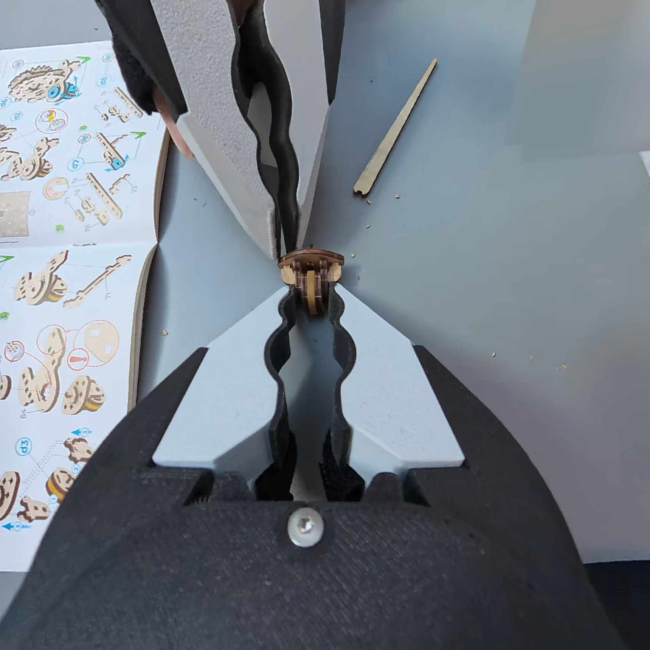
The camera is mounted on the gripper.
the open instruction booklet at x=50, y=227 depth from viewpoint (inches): 6.5
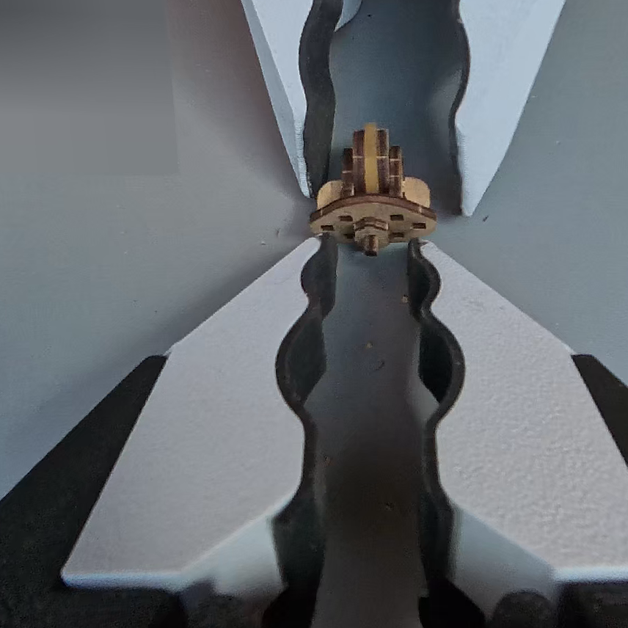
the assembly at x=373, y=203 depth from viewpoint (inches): 5.5
